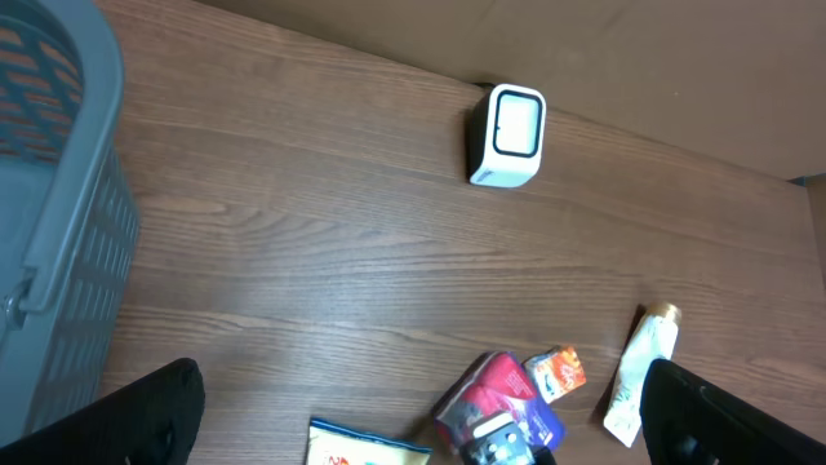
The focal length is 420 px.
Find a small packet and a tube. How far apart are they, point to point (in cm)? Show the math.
Small packet: pixel (555, 370), depth: about 57.0 cm
Tube: pixel (652, 342), depth: about 62.7 cm
Offset in the image plane: about 16.7 cm
Depth offset = 62.7 - 57.0 = 5.7 cm
Total distance = sqrt(offset in the image plane^2 + depth offset^2) = sqrt(16.7^2 + 5.7^2) = 17.6 cm
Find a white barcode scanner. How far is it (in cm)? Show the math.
Position in the image: (506, 128)
Edges: (500, 186), (510, 84)
Apparent size = sqrt((510 - 500)^2 + (186 - 84)^2) = 102 px
True size: about 13.6 cm
Distance from the camera = focal length * true size / apparent size = 420 * 13.6 / 102 = 56.0 cm
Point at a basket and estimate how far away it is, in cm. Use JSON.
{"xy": [67, 202], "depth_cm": 20.1}
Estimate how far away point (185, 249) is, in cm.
45.4
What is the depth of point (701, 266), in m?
0.76
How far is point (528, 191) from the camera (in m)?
0.64
